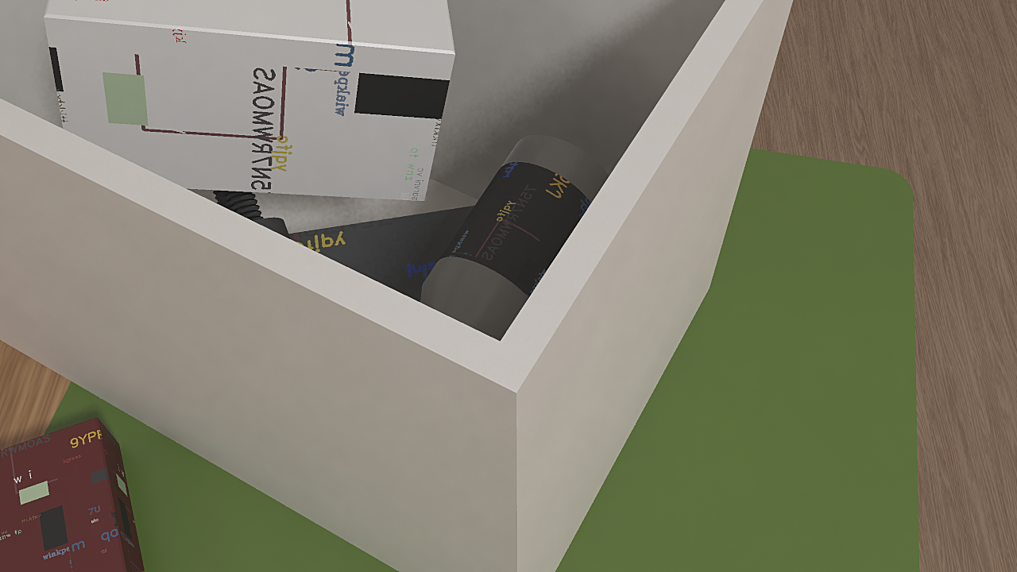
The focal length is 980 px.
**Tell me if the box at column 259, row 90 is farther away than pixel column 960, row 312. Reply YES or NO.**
NO.

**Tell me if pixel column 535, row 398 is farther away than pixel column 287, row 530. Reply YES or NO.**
NO.

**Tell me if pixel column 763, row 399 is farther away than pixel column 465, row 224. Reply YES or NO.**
YES.

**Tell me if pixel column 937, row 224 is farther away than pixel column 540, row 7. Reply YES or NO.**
YES.

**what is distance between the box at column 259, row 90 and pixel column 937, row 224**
About 1547 millimeters.

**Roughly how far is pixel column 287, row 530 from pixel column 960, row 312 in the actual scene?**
About 1392 millimeters.

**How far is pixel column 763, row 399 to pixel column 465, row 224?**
About 180 millimeters.

